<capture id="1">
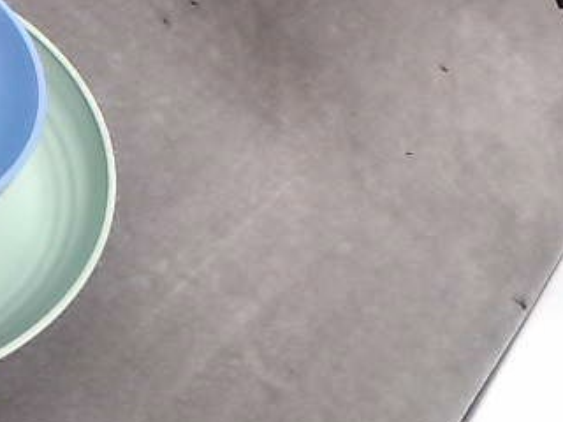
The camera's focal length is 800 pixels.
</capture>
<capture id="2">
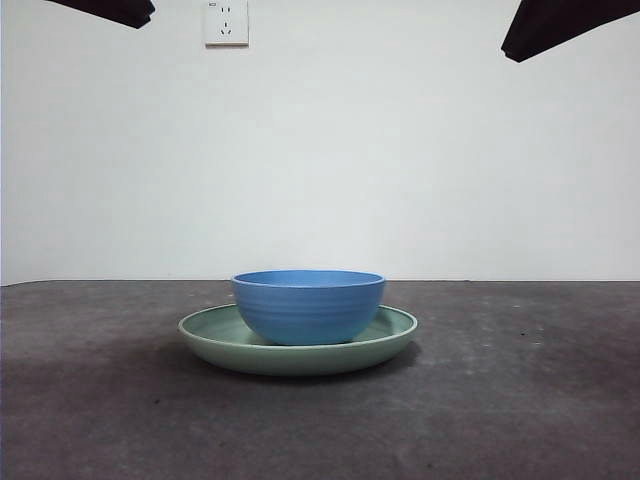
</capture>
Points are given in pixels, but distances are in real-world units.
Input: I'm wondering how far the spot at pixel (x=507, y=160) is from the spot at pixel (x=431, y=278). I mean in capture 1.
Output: They're about 11.4 cm apart.
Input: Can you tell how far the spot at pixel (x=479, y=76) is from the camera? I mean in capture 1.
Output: The camera is 52.8 cm from the spot at pixel (x=479, y=76).
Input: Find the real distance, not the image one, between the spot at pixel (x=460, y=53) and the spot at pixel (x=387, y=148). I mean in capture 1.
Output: 11.1 cm or so.
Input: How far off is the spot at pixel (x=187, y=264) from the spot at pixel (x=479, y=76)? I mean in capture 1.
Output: ~25.8 cm
